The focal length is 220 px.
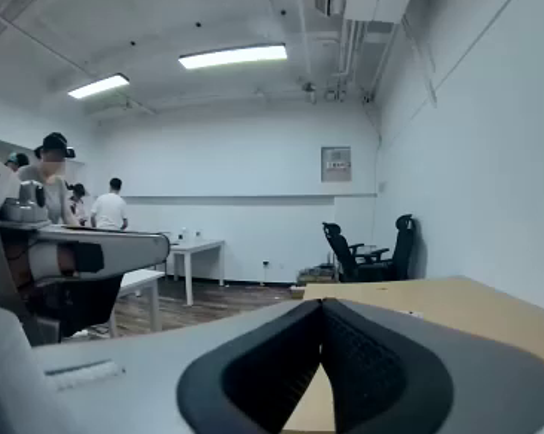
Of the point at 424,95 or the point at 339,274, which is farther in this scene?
the point at 339,274

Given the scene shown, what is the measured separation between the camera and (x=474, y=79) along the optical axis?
0.783 metres

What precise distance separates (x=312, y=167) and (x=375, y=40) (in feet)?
6.239

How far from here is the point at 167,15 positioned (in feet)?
6.459

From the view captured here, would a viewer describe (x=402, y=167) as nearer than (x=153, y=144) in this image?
Yes

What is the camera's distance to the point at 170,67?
282.7 centimetres

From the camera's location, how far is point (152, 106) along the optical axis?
12.120 ft

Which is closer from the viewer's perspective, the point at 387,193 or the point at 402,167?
the point at 402,167

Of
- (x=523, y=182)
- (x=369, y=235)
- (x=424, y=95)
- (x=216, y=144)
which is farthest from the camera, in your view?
(x=216, y=144)

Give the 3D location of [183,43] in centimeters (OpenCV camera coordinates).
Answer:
(-121.5, -210.4, 235.5)

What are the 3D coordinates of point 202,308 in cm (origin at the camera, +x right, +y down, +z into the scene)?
(-87.4, 112.7, 276.2)

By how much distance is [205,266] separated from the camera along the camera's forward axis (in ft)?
12.362

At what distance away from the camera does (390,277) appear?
182.7 cm

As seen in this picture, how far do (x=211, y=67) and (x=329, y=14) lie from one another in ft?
6.564

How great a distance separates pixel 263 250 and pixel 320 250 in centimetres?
87.5

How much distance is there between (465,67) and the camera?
83.4 cm

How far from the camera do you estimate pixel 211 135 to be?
142.79 inches

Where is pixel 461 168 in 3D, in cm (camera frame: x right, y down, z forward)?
(115.7, -28.3, 105.4)

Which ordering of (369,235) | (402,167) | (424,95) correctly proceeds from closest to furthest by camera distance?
(424,95) → (402,167) → (369,235)

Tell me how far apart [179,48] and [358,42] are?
2.210 m

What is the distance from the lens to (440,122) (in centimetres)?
123.3

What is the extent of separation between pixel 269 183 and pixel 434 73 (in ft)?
8.537

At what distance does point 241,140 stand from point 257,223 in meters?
1.343
